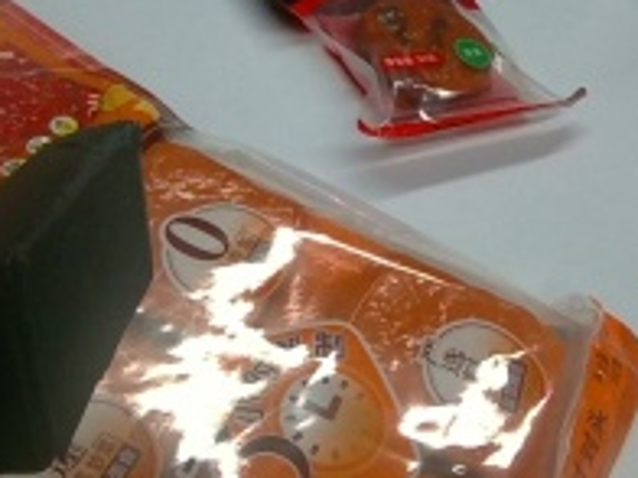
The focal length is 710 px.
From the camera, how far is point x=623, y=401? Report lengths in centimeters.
21.7 cm.
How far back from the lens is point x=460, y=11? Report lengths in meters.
0.334 m.
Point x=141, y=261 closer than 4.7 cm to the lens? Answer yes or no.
No.
